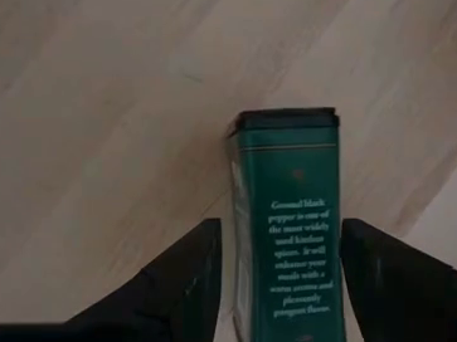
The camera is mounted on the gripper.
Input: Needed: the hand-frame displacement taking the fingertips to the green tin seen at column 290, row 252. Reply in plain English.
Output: The fingertips will meet the green tin seen at column 290, row 252 after a gripper-frame move of 2 mm right, 6 mm down and 2 mm forward.
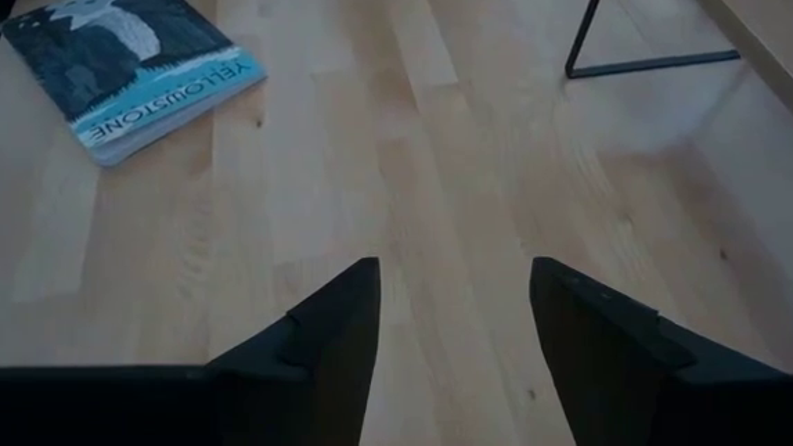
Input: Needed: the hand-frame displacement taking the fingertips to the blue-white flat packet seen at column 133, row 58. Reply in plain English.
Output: The fingertips will meet the blue-white flat packet seen at column 133, row 58 after a gripper-frame move of 267 mm left, 33 mm up and 328 mm forward.
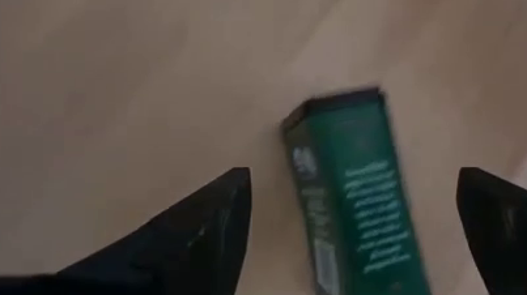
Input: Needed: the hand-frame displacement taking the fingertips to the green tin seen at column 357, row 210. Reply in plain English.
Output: The fingertips will meet the green tin seen at column 357, row 210 after a gripper-frame move of 3 mm right, 22 mm down and 23 mm forward.
